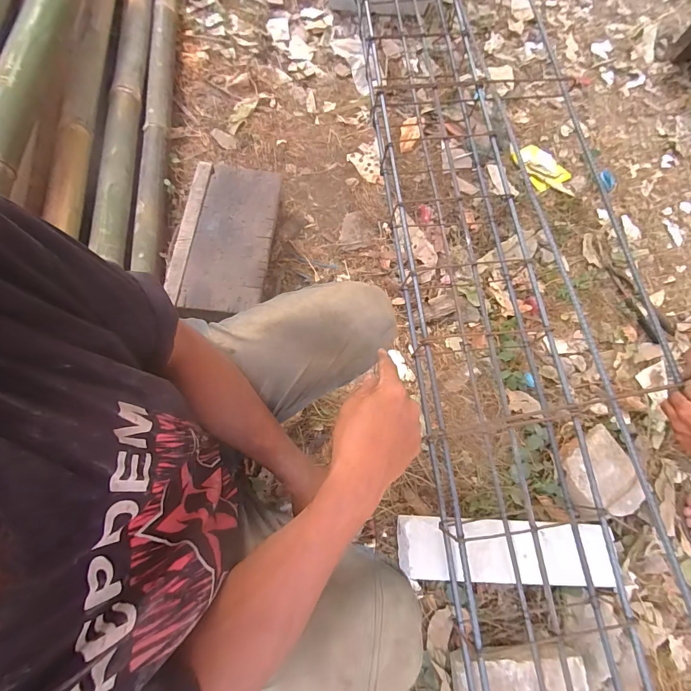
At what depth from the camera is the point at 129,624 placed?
22.6 centimetres

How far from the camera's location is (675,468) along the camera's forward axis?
2.584 ft

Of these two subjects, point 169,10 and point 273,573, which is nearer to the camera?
point 273,573

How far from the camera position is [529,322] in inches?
34.61

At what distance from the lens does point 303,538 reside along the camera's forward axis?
12.49 inches

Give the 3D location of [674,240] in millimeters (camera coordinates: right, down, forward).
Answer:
(857, -274, 959)

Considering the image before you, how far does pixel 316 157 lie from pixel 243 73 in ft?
1.13

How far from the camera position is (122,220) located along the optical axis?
77.3 centimetres

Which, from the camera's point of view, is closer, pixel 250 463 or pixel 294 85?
pixel 250 463

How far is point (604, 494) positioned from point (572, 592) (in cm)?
19.3

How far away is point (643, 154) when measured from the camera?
41.07 inches

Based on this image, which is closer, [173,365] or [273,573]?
[273,573]

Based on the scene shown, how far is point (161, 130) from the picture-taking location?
0.86 meters

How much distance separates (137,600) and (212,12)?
1449 millimetres

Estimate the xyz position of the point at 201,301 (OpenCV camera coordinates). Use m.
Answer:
(-0.278, -0.086, 0.712)

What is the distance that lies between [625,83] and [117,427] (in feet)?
5.15

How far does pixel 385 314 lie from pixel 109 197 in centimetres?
66.2

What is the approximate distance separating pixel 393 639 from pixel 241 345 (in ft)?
1.17

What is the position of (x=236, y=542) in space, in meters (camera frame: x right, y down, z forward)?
(-0.115, 0.207, 0.386)

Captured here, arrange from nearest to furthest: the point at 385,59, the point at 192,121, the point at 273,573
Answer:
the point at 273,573
the point at 192,121
the point at 385,59

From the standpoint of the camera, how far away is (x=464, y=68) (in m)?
1.08

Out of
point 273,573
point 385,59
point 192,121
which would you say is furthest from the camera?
point 385,59

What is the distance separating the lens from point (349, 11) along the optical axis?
1.13 m
